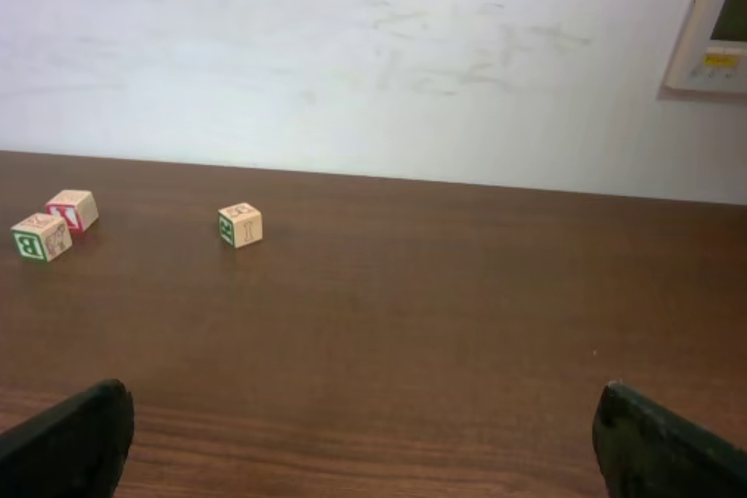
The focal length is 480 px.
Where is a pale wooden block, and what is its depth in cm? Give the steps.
Location: (239, 217)
Edges: (240, 204), (240, 246)
Span in pixels = 246 − 204 = 42 px
Physical span ≈ 4.1 cm
Depth = focal length × physical span / span in pixels = 480 × 4.1 / 42 = 46.9 cm
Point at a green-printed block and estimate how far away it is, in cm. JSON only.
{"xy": [30, 246], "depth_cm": 41.6}
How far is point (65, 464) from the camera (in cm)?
7.5
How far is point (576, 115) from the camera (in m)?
0.58
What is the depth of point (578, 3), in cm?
52.2
